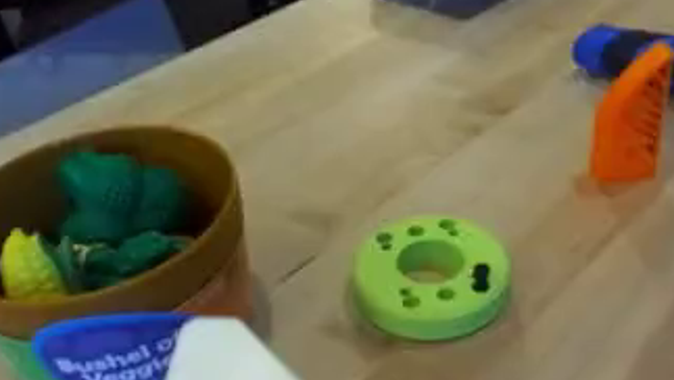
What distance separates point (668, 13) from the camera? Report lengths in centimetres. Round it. 71 centimetres.
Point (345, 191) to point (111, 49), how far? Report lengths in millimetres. 1310 millimetres.
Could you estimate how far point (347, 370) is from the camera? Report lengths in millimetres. 388 millimetres.
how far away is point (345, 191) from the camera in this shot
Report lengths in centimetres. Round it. 52 centimetres.
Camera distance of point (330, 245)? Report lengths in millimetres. 475 millimetres.
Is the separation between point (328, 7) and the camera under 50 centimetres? No.
